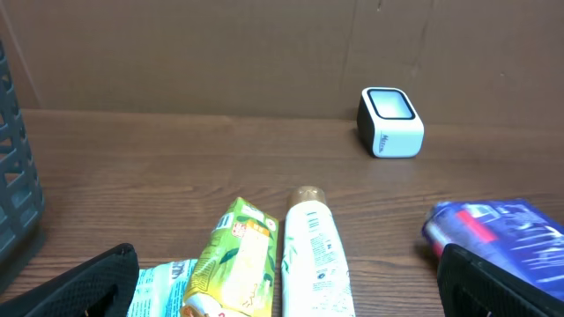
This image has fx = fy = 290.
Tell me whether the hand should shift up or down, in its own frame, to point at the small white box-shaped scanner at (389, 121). down
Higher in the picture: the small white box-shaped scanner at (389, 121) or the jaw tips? the small white box-shaped scanner at (389, 121)
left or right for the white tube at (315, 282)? right
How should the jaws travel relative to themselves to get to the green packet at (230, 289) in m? left by 0.040 metres / down by 0.117 metres / forward by 0.084 metres
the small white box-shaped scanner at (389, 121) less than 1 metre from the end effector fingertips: yes
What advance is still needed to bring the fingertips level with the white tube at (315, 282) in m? roughly 0.097 metres
